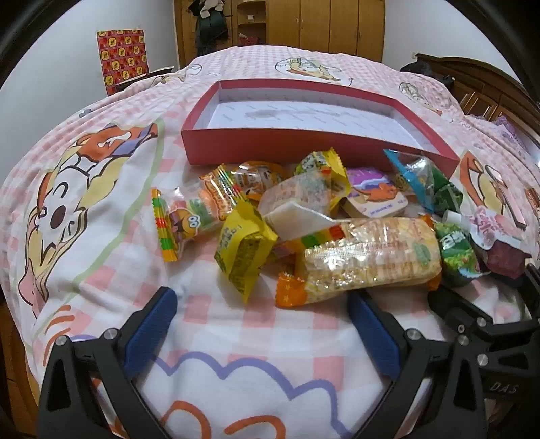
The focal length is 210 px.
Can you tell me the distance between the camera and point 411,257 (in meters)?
0.086

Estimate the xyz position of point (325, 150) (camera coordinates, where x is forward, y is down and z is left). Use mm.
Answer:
(143, -61, -49)

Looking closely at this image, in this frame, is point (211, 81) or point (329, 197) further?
point (211, 81)

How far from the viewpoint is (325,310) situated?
9.0 cm

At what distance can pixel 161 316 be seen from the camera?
0.263 ft

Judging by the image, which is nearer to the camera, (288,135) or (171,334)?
(171,334)

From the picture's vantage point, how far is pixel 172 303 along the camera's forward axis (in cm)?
9.0

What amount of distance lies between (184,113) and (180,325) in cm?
22.8

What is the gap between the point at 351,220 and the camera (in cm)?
10.4

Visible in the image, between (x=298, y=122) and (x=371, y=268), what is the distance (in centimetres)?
17.5

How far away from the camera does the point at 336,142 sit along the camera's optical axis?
0.448ft

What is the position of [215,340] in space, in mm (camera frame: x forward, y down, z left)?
(78, 47, 19)

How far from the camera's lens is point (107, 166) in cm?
15.1

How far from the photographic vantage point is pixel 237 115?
0.210 m

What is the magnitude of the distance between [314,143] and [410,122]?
20.9 cm

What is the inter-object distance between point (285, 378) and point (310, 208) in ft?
0.236

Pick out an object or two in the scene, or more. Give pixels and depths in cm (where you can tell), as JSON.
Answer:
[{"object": "yellow packet", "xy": [243, 250], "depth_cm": 8.7}, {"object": "empty red box", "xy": [270, 148], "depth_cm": 14.5}, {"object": "patterned box", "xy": [123, 58]}, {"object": "pink checked cartoon cover", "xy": [101, 236], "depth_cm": 11.3}]

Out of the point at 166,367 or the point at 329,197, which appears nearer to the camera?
the point at 166,367
